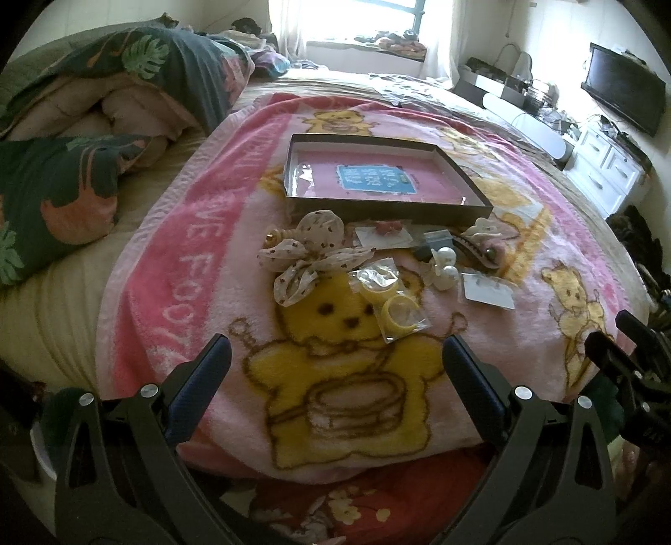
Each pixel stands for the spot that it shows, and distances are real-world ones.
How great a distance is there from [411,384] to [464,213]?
25.0 cm

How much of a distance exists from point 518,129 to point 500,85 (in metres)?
0.548

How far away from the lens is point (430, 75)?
2.168 metres

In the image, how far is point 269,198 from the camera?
35.2cm

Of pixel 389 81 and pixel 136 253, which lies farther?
pixel 389 81

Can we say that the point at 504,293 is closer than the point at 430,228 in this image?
Yes

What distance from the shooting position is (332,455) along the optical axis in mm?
180

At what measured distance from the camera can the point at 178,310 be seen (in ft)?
0.725

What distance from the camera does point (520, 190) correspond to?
48.7cm

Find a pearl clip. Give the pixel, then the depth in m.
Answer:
(445, 266), 0.255 m

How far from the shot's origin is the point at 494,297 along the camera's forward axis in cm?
24.4

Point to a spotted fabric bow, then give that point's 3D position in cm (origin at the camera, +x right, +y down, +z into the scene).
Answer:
[312,253], at (-2.2, -1.3, 25.1)

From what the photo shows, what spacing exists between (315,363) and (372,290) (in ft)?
0.276

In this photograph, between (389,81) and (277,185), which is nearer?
(277,185)

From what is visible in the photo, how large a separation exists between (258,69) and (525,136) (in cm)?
195.7

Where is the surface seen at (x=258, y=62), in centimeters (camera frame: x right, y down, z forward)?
(-39.0, -104.1, 96.8)

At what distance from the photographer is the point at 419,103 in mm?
822

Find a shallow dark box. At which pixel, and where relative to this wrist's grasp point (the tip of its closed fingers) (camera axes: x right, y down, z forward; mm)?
[474,208], offset (199, -119, 194)

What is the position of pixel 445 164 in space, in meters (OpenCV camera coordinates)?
(0.219, -0.204, 0.451)

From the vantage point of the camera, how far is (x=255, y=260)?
0.269m
